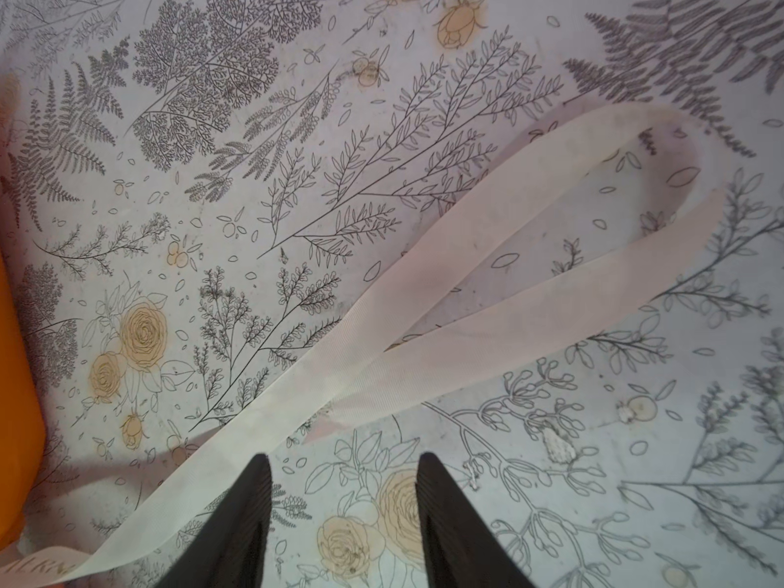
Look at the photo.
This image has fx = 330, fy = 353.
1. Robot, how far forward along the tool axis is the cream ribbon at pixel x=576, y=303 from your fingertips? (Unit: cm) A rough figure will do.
Around 5 cm to go.
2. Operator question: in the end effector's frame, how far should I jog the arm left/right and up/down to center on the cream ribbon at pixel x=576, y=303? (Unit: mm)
Shift 95 mm to the right and 23 mm up.
